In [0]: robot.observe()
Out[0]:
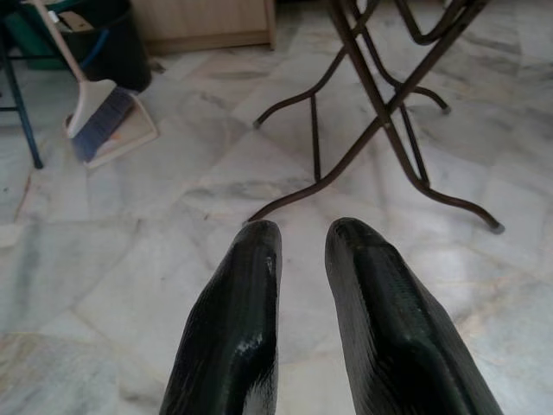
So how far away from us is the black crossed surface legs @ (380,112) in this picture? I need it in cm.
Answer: It's about 67cm away.
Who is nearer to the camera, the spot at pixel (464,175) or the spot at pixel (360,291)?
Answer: The spot at pixel (360,291).
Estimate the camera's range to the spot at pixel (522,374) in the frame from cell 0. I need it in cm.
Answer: About 70cm from the camera.
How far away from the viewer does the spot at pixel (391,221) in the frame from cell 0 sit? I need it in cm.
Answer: 95cm or so.
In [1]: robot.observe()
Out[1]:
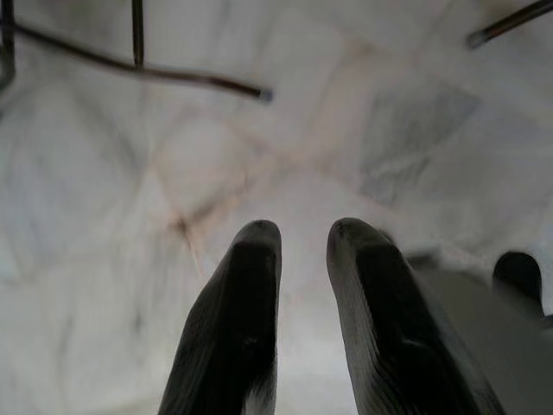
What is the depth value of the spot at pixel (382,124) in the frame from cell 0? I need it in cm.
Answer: 69cm.
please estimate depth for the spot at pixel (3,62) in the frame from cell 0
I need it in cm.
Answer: The camera is 110cm from the spot at pixel (3,62) in the frame from cell 0.
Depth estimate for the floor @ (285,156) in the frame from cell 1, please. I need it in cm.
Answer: Roughly 68cm from the viewpoint.
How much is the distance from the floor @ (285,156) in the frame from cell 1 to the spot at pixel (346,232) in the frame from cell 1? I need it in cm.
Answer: About 61cm, straight-line.
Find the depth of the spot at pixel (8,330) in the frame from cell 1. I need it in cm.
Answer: The spot at pixel (8,330) in the frame from cell 1 sits about 84cm away.
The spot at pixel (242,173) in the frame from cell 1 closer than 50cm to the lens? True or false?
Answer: false
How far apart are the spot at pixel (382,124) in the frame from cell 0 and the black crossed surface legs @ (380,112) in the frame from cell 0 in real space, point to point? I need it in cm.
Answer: Somewhere around 3cm.
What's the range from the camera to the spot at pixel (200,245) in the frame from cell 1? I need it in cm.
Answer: Roughly 71cm.
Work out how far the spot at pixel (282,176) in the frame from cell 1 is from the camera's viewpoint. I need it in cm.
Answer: I'd estimate 68cm.
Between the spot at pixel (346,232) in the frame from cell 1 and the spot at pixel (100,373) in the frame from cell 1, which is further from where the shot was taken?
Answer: The spot at pixel (100,373) in the frame from cell 1 is the more distant one.
